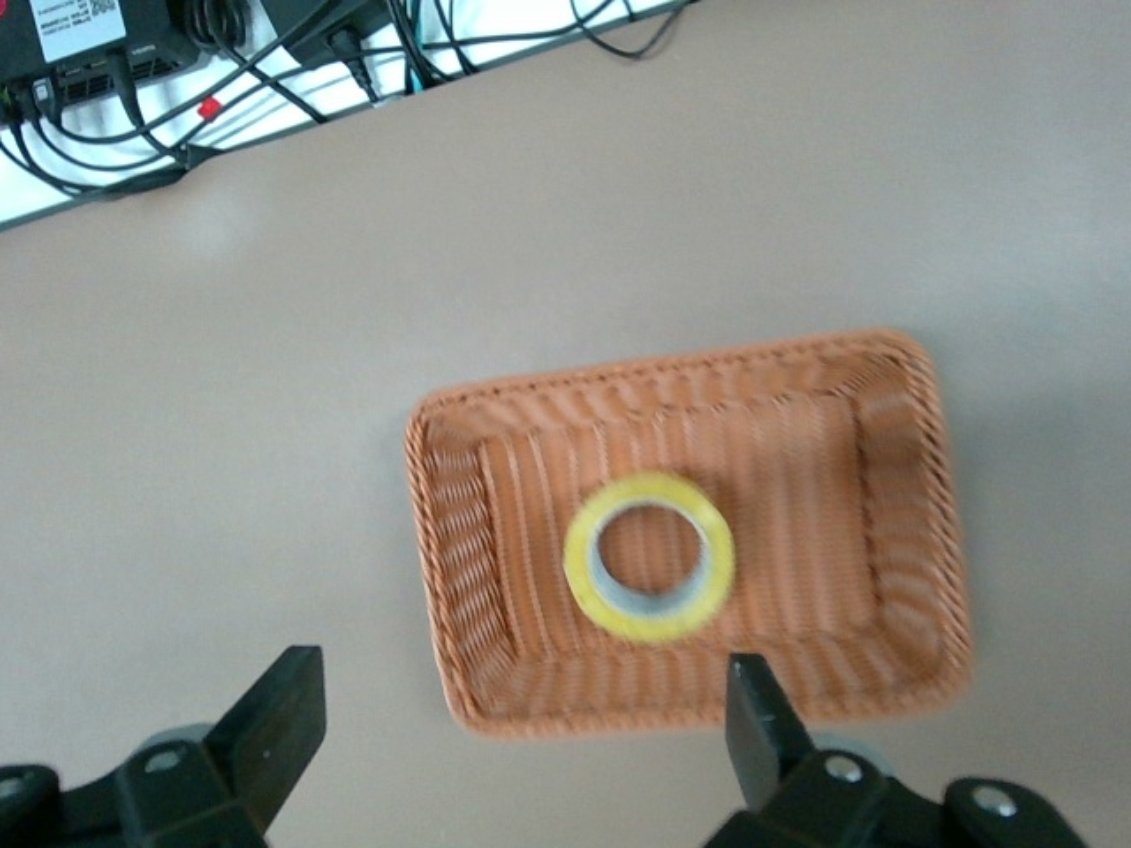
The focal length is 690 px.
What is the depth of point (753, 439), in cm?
49.2
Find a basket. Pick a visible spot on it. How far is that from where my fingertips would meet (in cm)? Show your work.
Where the fingertips would meet: pixel (528, 690), depth ≈ 16.4 cm
Basket: pixel (460, 583), depth ≈ 49.1 cm
Ahead = object depth - fingertip depth = 49.1 - 16.4 = 32.7 cm
Right of the fingertips ≈ -6.9 cm
Down from the fingertips ≈ 4.7 cm
Straight-line distance = √(ahead² + right² + down²) = √(32.7² + (-6.9)² + 4.7²) = 33.7 cm
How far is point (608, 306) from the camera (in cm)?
50.7
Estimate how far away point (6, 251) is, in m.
0.579
